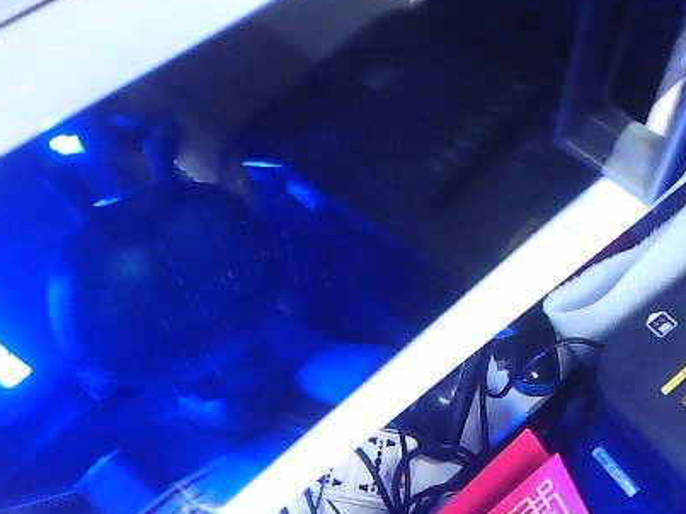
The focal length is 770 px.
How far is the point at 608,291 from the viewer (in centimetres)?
61.6

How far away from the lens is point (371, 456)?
2.371ft

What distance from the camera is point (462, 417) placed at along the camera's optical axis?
0.674 metres

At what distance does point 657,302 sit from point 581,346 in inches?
2.86

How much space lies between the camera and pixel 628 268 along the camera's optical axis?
0.609m

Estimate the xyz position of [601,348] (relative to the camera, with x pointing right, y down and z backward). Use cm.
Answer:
(21.3, 7.5, -62.4)

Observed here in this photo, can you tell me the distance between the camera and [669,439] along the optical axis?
1.850ft

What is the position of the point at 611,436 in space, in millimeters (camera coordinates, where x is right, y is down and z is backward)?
(213, 142, -599)

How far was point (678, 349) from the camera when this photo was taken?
59.9 centimetres

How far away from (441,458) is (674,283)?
0.838ft

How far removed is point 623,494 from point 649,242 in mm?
210

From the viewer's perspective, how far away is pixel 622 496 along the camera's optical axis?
63.0cm

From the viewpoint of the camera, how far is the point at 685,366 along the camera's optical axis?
59.1 cm

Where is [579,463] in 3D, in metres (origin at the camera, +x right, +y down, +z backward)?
(0.206, 0.180, -0.661)

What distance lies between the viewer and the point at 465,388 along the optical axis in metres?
0.666
